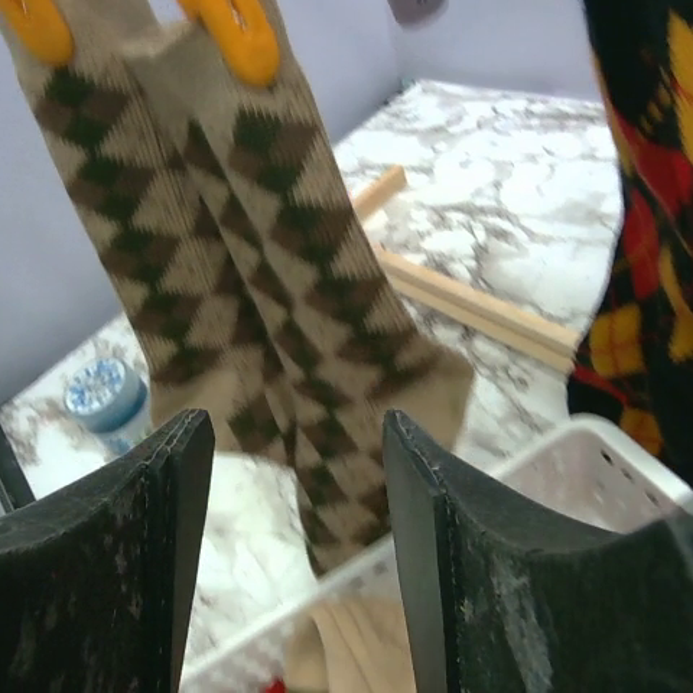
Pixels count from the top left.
Query: If we only count the gripper's forward direction, how far is the orange clip at (240, 28) from the fingertips?
Result: To be level with the orange clip at (240, 28), the gripper must still advance 9.2 centimeters.
Query: The gripper needs to line up with the orange clip at (240, 28); what side-to-side move does that take?
Result: The lateral move that lines the hand up with the orange clip at (240, 28) is 1.5 centimeters left.
Query: How much left-right adjustment before the fingers are lined up with the white basket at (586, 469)?
Result: The lateral shift required before the jaws line up with the white basket is 16.5 centimeters right.
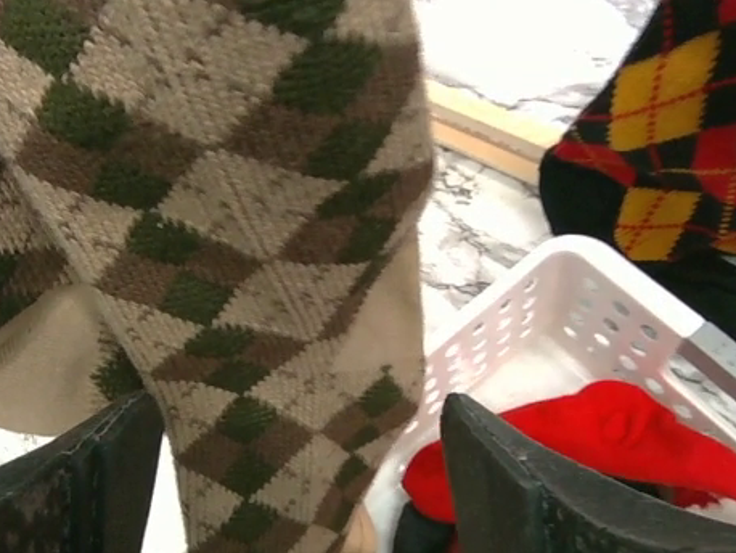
Query: If we only count the gripper's forward direction, how far is the white basket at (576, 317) from the fingertips?
Result: To be level with the white basket, the gripper must still advance 11.1 centimeters.
Query: The gripper needs to line up with the white basket; what side-to-side move does that take?
Result: The lateral move that lines the hand up with the white basket is 12.5 centimeters right.
